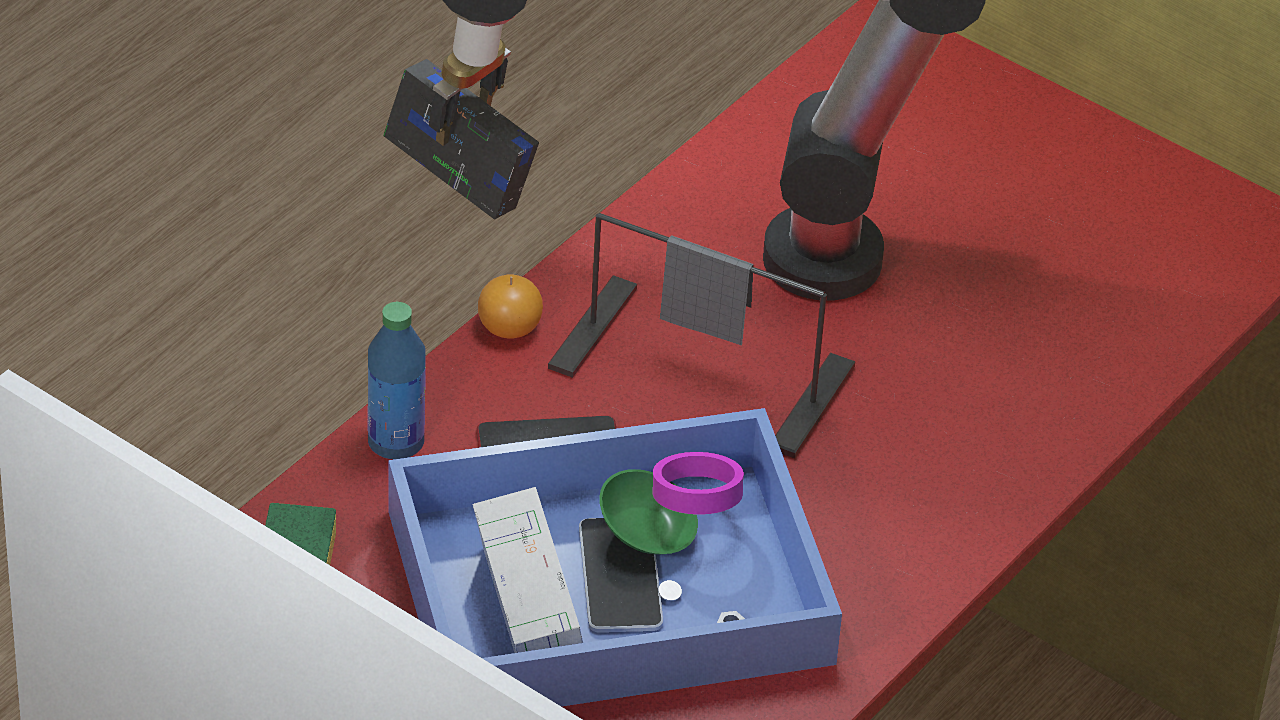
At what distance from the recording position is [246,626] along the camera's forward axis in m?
3.97

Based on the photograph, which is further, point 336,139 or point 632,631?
point 336,139

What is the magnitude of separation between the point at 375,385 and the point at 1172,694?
1.46 metres

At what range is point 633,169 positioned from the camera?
625.1cm

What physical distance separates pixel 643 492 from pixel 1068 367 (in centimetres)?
52.2

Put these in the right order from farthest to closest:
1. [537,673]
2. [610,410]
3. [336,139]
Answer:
[336,139], [610,410], [537,673]

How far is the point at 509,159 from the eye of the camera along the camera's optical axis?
4701 mm

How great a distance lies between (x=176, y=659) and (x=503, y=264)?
2.07 meters

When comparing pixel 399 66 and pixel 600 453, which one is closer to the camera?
pixel 600 453

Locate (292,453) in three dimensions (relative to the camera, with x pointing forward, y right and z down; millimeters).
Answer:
(5798, -466, 125)

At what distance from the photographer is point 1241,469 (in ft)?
17.06

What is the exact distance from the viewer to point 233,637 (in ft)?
13.10

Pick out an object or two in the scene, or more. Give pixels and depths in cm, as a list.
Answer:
- box (526, 572): 432.5 cm

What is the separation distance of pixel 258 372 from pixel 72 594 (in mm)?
1786

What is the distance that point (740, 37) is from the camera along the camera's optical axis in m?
6.48

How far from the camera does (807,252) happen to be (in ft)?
15.56

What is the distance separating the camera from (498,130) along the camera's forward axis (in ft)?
15.46

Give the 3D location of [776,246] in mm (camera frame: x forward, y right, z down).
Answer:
(4760, 150, -125)
